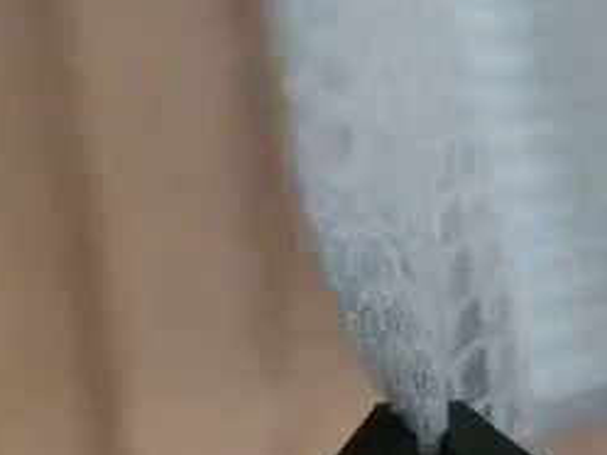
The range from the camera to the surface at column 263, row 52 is 183 mm.
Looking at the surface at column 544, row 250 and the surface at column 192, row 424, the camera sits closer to the surface at column 544, row 250.
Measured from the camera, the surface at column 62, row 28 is 202 mm away.
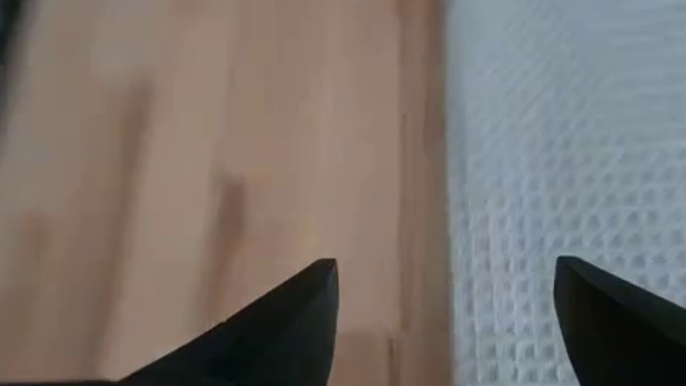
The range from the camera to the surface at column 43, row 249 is 250 mm.
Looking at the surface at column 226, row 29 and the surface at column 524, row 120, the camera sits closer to the surface at column 524, row 120.
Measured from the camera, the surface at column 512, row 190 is 184 mm away.
